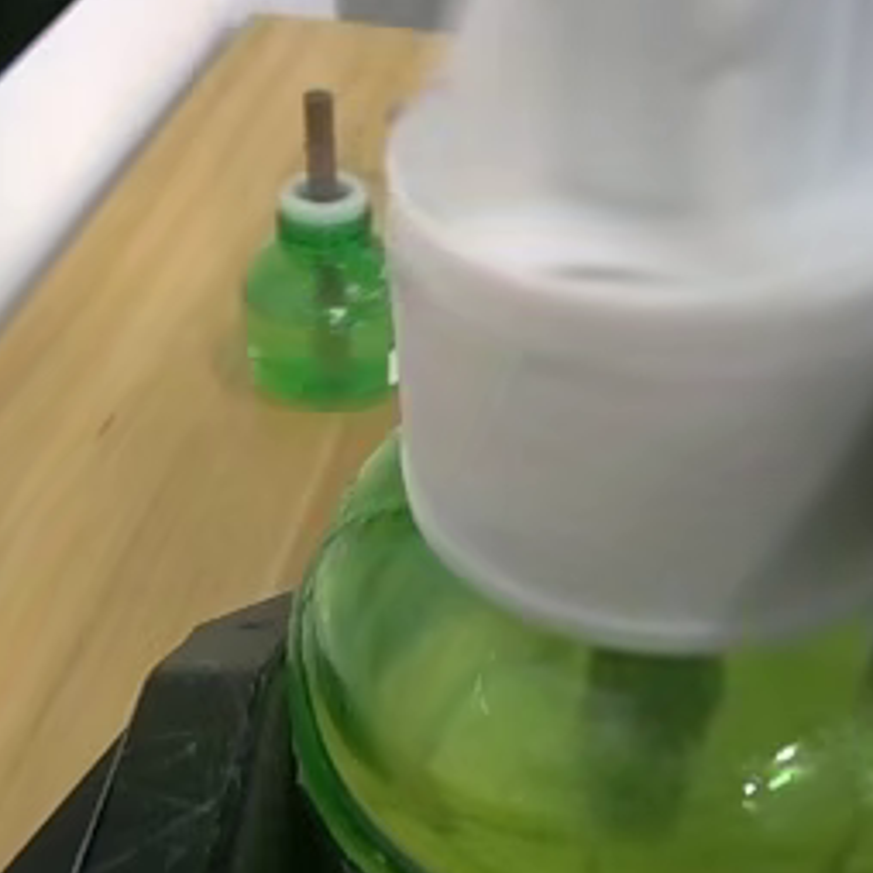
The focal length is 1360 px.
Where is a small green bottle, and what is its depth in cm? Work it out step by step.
Position in the image: (311, 300)
Opposite edges: (319, 94), (319, 407)
Size in pixels = 407 - 94 = 313 px
Actual size: about 7.5 cm
Distance = focal length * actual size / size in pixels = 1360 * 7.5 / 313 = 32.6 cm
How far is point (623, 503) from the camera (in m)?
0.056
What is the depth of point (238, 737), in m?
0.071
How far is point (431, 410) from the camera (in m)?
0.060
